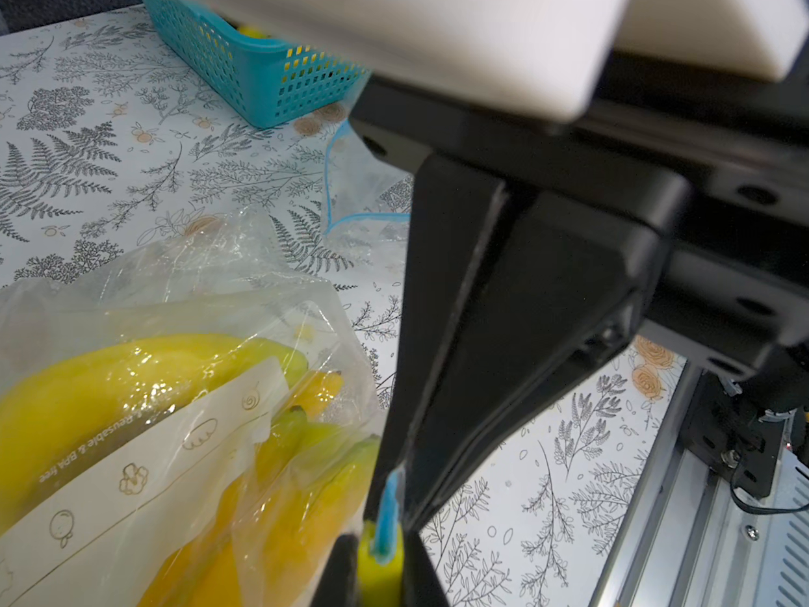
### Align with the yellow banana @ (65, 418): left or right?
Left, judging by the image.

### if the hand moves 0.1 m straight ahead, does it still fall short of the yellow banana @ (65, 418)
Reply YES or NO.
NO

